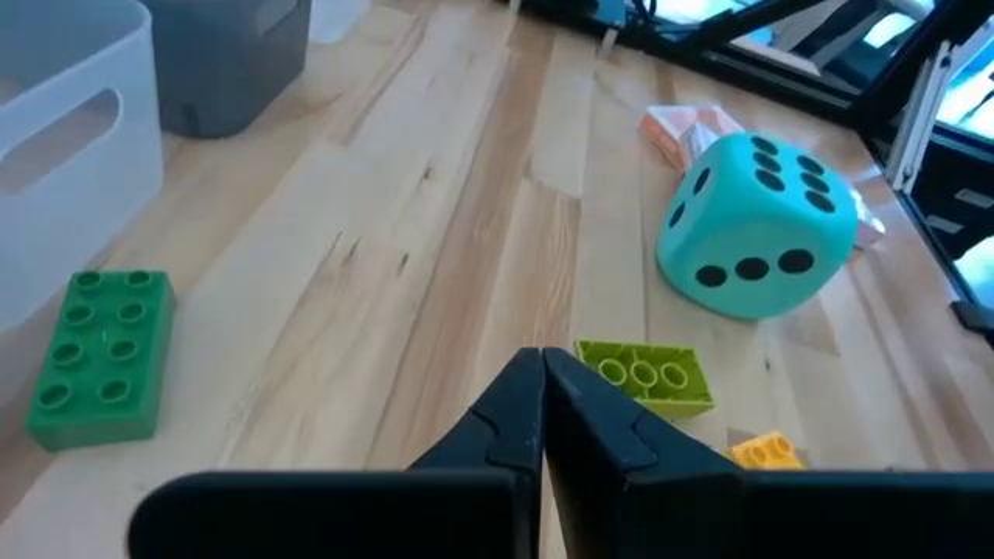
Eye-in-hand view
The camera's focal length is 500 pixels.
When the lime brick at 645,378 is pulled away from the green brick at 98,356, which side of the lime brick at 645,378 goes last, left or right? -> Left.
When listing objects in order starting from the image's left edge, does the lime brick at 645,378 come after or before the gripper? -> After.
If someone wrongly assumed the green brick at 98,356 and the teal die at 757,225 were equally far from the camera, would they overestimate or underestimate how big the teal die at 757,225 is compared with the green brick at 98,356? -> Underestimate.
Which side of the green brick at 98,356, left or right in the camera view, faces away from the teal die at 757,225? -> Left.
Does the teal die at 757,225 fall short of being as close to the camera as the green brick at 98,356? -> Yes.
